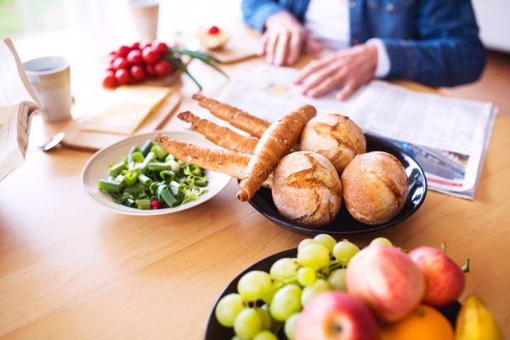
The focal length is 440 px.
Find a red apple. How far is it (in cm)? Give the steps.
Location: (385, 281)
Edges: (354, 256), (416, 305)
Apparent span = sqrt((416 - 354)^2 + (305 - 256)^2) = 79 px
True span ≈ 7.0 cm
Distance = focal length * true span / apparent span = 440 * 7.0 / 79 = 39.0 cm
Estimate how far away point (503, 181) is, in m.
0.706
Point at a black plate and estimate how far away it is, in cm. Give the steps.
Location: (344, 216)
Edges: (271, 221), (426, 180)
Apparent span = sqrt((426 - 271)^2 + (221 - 180)^2) = 160 px
True span ≈ 21.5 cm
Distance = focal length * true span / apparent span = 440 * 21.5 / 160 = 59.1 cm
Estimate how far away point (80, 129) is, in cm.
81.8
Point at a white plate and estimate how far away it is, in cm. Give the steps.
Location: (122, 150)
Edges: (82, 175), (229, 177)
Apparent span = sqrt((229 - 82)^2 + (177 - 175)^2) = 147 px
True span ≈ 22.5 cm
Distance = focal length * true span / apparent span = 440 * 22.5 / 147 = 67.3 cm
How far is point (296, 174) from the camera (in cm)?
55.1
